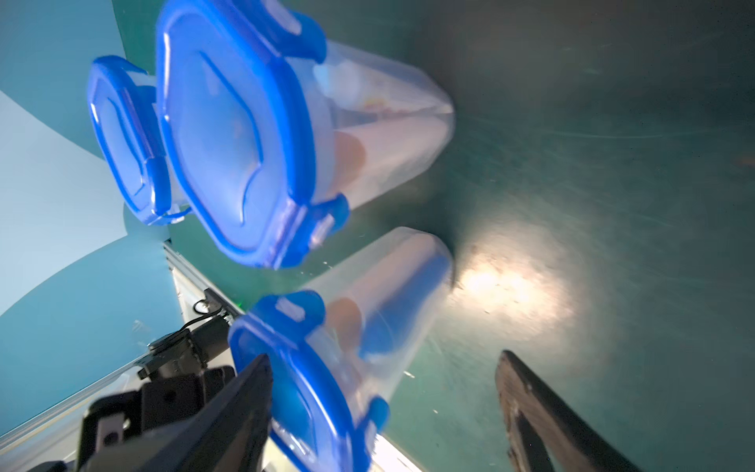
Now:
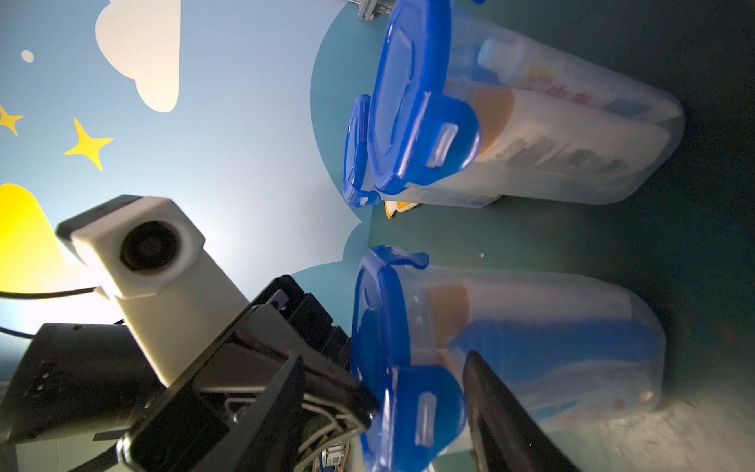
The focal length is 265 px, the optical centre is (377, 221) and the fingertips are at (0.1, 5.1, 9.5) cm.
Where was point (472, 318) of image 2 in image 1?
[365, 322]
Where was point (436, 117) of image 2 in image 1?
[311, 219]
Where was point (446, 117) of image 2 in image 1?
[321, 216]
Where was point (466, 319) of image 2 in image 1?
[361, 326]
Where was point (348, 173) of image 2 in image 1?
[135, 186]
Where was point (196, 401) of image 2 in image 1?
out of view
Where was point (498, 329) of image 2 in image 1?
[380, 315]
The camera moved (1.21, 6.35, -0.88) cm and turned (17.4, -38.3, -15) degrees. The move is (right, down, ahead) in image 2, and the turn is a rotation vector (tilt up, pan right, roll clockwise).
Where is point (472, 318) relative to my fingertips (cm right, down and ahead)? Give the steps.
In image 1: (365, 322)
Lens distortion: small
Corrected for the turn = (365, 322) rotated by (-17.4, 38.3, 15) degrees = (530, 487)
Disparity in y = 487 - 318 = 169 px
Pixels from centre = 487 - 221 = 266 px
Depth = (focal length * move down - pixels from centre * move ahead) / disparity = (265 * 6.35 - 266 * (-0.88)) / 169 = (1682.75 - (-234.08)) / 169 = 1916.83 / 169 = 11.3 cm
Right of the camera: about 4.0 cm
Down from the camera: about 3.9 cm
Offset = (right, down, depth) - fingertips = (4.0, 3.9, 11.3) - (0.1, 5.1, 9.5) = (3.9, -1.2, 1.8) cm
Between the fingers? no
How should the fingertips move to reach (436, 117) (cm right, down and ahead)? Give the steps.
In image 1: (311, 219)
Lens distortion: small
Corrected for the turn = (311, 219) rotated by (-17.4, 38.3, 15) degrees = (488, 313)
Disparity in y = 313 - 117 = 196 px
Pixels from centre = 313 - 221 = 92 px
Depth = (focal length * move down - pixels from centre * move ahead) / disparity = (265 * 6.35 - 92 * (-0.88)) / 196 = (1682.75 - (-80.96)) / 196 = 1763.71 / 196 = 9.0 cm
Right of the camera: about 2.0 cm
Down from the camera: about -3.3 cm
Offset = (right, down, depth) - fingertips = (2.0, -3.3, 9.0) - (0.1, 5.1, 9.5) = (1.9, -8.4, -0.5) cm
Between the fingers? no
